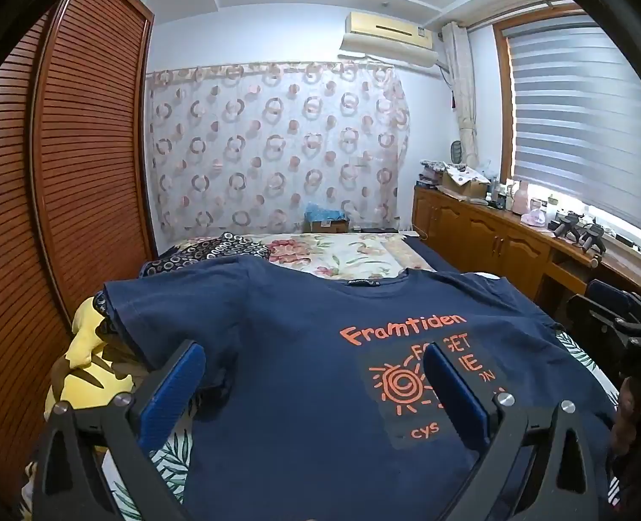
[request] Point (x=206, y=143) — depth? (in inches)
[reply] That's 70.5 in.
[request] the depth at point (x=416, y=477)? (in inches)
[reply] I'd say 6.0 in.
[request] If I'm looking through this camera, how far away is point (x=129, y=278)? (in inches)
[reply] Depth: 36.1 in.
[request] Point (x=407, y=287) nearer to the lens than point (x=289, y=336)? Answer yes or no.
[reply] no
[request] I want the one farther from the camera, point (x=361, y=446) or point (x=321, y=202).
[reply] Point (x=321, y=202) lies farther out.
